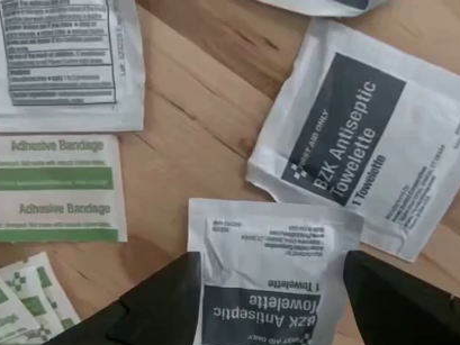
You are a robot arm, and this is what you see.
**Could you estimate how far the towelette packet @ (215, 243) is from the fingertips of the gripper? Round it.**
About 2 centimetres

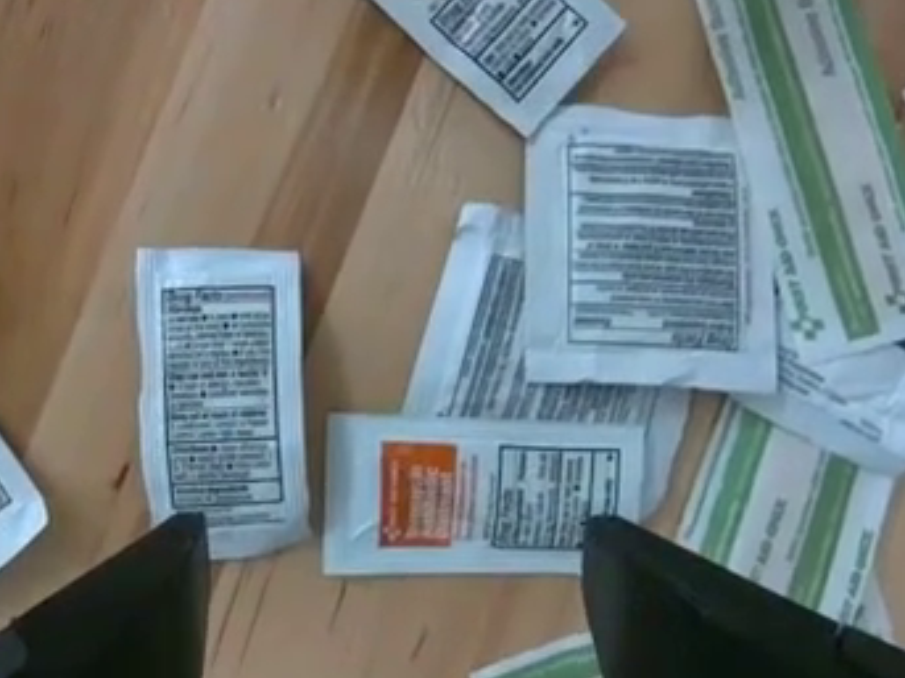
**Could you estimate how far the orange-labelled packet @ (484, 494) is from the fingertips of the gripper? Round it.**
About 7 centimetres

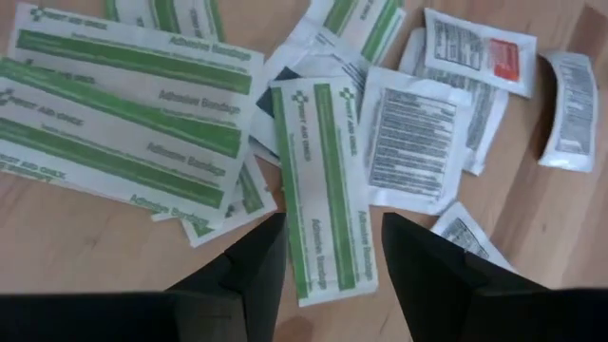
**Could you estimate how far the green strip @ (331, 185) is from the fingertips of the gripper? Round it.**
About 2 centimetres

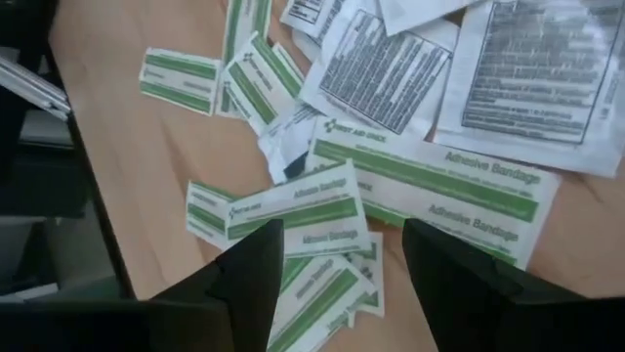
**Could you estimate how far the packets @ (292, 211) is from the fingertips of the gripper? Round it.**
About 5 centimetres

